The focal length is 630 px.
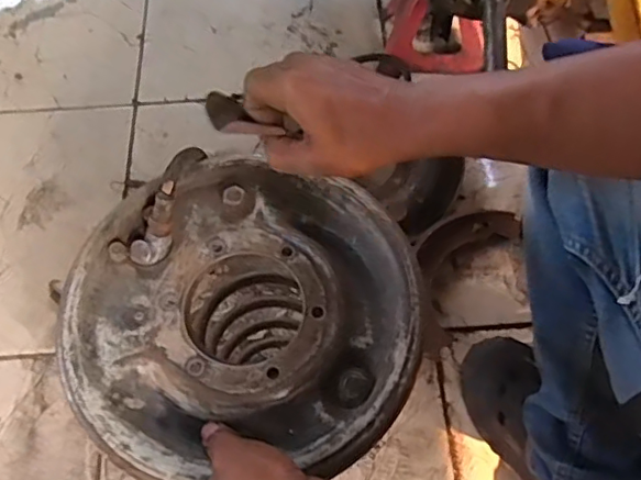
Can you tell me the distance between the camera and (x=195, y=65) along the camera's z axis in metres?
1.015

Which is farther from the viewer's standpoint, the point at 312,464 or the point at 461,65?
the point at 461,65

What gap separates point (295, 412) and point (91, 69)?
763 mm

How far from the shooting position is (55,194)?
891 millimetres

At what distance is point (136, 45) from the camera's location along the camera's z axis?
3.404 feet

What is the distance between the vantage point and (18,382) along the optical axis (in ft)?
2.508

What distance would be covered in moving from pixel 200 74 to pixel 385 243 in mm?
622

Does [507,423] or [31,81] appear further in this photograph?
[31,81]

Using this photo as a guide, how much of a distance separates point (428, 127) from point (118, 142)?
67.6cm

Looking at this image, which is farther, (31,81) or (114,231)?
(31,81)

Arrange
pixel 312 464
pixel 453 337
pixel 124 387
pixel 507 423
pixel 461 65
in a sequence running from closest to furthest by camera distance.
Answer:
pixel 312 464 < pixel 124 387 < pixel 507 423 < pixel 453 337 < pixel 461 65

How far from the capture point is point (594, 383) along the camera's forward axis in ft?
1.784

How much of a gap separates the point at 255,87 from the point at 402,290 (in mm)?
187

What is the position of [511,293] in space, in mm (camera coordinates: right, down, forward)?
(252, 71, 828)

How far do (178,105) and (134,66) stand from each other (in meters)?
0.120

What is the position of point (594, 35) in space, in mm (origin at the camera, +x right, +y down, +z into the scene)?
(459, -343, 1048)

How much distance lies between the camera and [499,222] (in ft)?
2.737

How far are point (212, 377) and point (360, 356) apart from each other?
110mm

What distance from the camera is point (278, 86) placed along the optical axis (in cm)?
40.1

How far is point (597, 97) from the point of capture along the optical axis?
34.0cm

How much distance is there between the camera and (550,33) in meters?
1.070

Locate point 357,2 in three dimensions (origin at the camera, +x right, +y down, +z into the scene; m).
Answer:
(0.066, -0.417, 1.100)

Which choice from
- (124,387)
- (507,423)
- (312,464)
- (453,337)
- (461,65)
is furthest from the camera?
(461,65)
